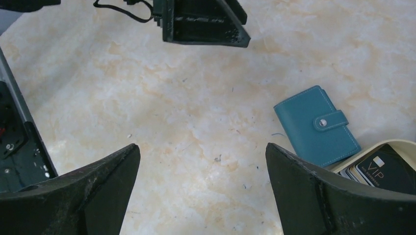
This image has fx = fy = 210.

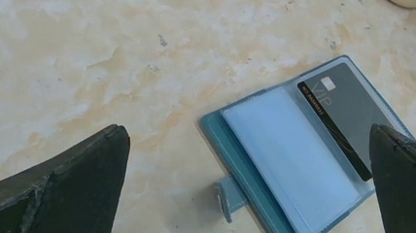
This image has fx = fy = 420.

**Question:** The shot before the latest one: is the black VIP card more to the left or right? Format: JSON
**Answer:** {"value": "right"}

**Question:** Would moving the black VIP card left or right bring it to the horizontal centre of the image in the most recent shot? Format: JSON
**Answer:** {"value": "left"}

